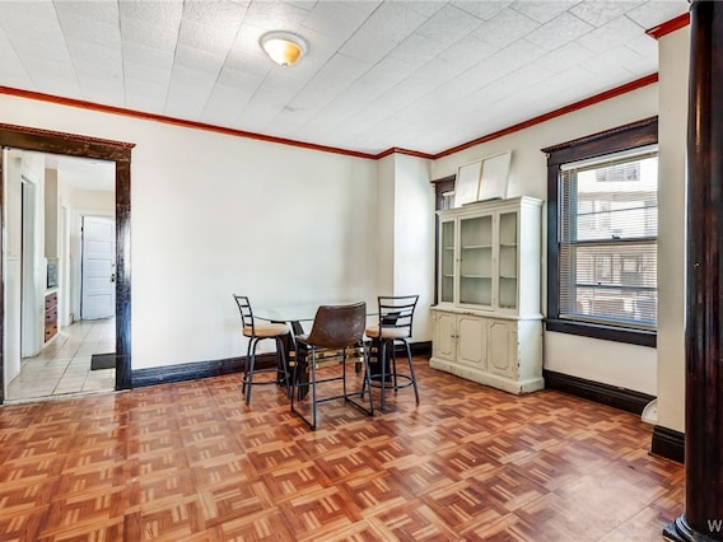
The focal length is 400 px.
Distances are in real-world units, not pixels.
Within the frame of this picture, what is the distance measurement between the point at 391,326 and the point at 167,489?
2205mm

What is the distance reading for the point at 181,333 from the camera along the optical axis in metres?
4.21

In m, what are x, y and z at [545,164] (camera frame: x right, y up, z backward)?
(1.81, 1.04, -3.87)

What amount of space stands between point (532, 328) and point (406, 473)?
2.17 meters

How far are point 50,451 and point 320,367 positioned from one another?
8.48 ft

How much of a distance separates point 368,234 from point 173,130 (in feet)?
8.23

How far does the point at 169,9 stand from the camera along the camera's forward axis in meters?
2.36

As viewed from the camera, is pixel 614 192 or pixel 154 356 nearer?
pixel 614 192

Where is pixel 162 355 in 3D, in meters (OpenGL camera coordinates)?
(-1.98, -0.85, -4.11)

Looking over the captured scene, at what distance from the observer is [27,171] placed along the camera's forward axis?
183 inches

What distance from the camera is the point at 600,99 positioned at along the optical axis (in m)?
3.37

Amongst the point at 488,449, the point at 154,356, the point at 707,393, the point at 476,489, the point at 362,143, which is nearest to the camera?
the point at 707,393

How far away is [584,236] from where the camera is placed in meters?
3.59

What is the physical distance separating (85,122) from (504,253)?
4.15 m

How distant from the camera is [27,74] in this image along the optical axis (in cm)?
321

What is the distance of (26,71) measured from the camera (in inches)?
125

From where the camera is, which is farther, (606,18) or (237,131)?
(237,131)

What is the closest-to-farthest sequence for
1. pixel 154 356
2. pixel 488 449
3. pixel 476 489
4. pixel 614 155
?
pixel 476 489
pixel 488 449
pixel 614 155
pixel 154 356

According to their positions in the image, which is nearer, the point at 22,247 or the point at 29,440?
the point at 29,440

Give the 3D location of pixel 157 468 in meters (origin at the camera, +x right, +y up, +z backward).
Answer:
(-1.18, -1.15, -2.39)

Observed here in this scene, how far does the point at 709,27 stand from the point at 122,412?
4340 mm

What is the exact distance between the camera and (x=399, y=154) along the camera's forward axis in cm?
509

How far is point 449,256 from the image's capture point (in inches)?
187
